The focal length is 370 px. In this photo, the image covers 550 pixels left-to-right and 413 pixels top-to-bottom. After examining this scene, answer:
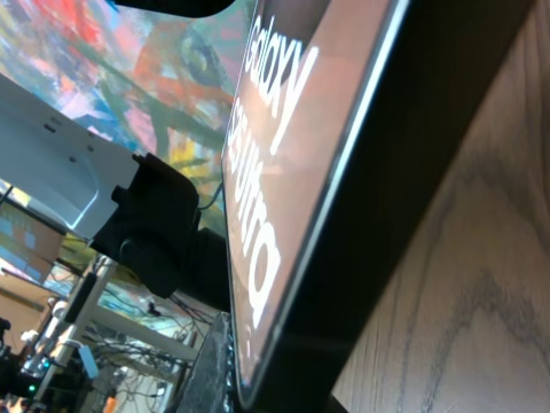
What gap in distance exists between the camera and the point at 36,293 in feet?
11.338

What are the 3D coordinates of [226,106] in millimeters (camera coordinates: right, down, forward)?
(-129, -262, 962)

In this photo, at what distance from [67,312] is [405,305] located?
1318 mm

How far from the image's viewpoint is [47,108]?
250 millimetres

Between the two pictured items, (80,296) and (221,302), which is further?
(80,296)

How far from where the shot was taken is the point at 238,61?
84.3 cm

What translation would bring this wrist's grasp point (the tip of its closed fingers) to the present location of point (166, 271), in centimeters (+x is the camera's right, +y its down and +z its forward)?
(-7.5, 1.6, 19.0)

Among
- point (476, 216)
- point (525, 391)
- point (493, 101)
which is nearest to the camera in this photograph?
point (525, 391)

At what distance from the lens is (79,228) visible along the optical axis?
253 mm

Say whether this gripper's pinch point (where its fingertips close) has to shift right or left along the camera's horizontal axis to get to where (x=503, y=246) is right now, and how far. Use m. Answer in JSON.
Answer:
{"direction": "right", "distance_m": 0.127}

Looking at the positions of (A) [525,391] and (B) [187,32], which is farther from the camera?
(B) [187,32]

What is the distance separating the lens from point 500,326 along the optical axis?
0.607ft

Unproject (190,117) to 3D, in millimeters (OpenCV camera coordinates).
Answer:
(-237, -248, 1020)

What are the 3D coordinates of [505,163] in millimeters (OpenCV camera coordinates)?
(133, -25, 229)

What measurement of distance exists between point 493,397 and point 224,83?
0.852 m

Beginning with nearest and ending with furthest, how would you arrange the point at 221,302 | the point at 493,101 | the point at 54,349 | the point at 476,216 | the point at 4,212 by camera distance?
the point at 476,216 → the point at 493,101 → the point at 221,302 → the point at 54,349 → the point at 4,212

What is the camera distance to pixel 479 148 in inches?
9.89

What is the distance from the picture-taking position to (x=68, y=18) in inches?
33.32

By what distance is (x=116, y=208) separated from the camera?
262 mm

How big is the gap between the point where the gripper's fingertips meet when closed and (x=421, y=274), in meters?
0.172

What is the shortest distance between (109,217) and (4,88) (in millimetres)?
112

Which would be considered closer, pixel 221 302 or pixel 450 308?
pixel 450 308

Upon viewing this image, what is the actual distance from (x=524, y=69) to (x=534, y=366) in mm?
187

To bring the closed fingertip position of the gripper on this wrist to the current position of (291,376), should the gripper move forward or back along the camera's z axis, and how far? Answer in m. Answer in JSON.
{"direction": "back", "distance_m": 0.037}

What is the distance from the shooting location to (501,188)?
0.223m

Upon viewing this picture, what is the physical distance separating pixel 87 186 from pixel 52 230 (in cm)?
143.8

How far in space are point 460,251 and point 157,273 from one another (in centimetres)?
20.7
